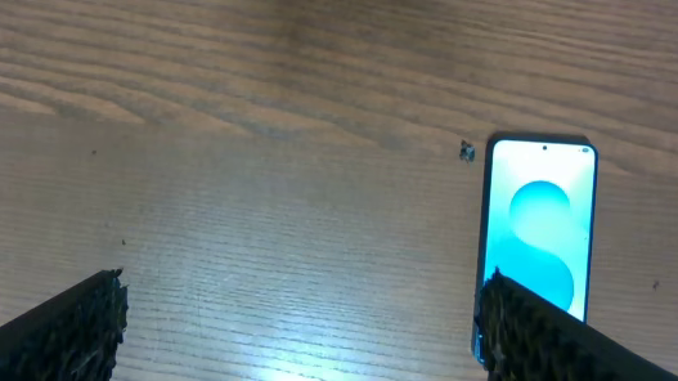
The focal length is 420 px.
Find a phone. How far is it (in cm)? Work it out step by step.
Pixel: (540, 166)
Edges: (481, 222), (592, 230)
Span in pixels = sqrt((592 - 481)^2 + (230 - 222)^2) = 111 px
Physical span: about 7.6 cm
Distance from the camera = focal length * physical span / span in pixels = 420 * 7.6 / 111 = 28.8 cm
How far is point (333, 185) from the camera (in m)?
0.289
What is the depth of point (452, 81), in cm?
29.1
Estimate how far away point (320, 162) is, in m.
0.289
